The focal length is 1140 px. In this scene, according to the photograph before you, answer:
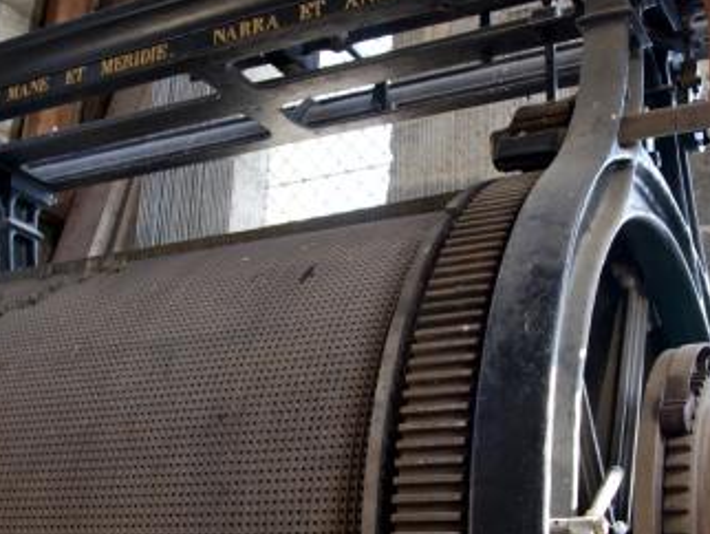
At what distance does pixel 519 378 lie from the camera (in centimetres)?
160

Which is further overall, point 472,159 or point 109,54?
point 472,159

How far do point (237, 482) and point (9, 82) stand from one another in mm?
1811

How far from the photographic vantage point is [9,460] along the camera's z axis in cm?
210

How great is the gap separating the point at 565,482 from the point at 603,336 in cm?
96

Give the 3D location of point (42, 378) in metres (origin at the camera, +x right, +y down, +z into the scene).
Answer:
(-0.60, 0.21, 2.21)

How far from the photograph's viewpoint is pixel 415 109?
10.1ft

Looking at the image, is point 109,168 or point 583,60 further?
point 109,168

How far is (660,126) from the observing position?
6.91 ft

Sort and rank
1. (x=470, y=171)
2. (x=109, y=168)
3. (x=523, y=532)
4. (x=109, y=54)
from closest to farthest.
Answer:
(x=523, y=532)
(x=109, y=54)
(x=109, y=168)
(x=470, y=171)

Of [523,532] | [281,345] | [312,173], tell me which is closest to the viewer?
[523,532]

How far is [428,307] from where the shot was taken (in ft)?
6.01

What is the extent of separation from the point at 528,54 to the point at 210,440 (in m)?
1.49

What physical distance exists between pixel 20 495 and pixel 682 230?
1.45 m

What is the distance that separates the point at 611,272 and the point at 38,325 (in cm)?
123

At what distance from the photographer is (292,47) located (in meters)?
2.80

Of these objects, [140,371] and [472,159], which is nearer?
[140,371]

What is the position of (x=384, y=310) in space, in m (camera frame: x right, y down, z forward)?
(0.05, 0.07, 1.90)

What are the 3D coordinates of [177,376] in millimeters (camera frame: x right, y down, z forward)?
(-312, 193, 2017)

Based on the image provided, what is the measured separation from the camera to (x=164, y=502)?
1.85m

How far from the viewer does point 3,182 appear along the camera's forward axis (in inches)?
142

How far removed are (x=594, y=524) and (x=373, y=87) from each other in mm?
1846

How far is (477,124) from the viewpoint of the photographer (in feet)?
18.9
